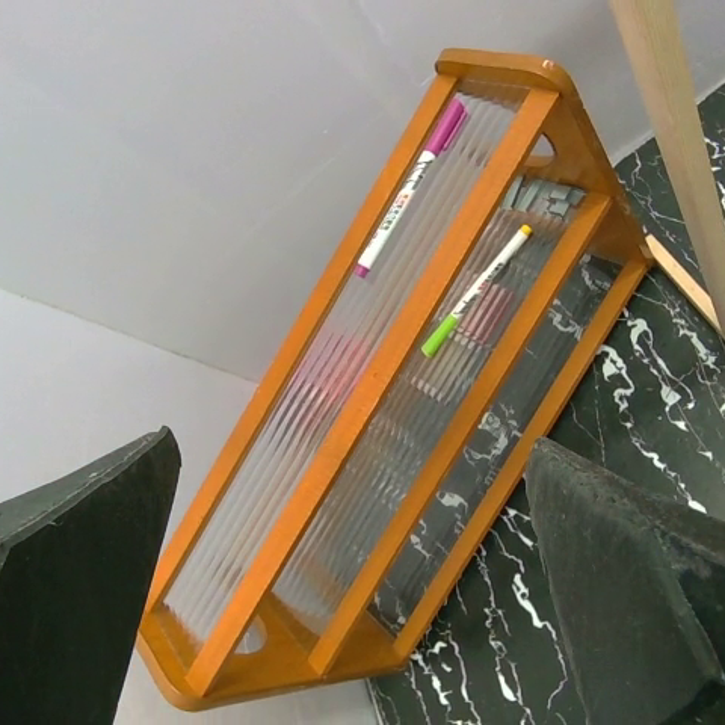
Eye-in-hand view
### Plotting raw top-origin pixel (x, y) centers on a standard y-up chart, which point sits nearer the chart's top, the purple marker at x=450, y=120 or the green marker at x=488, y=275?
the green marker

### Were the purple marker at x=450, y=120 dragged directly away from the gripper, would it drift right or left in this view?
right

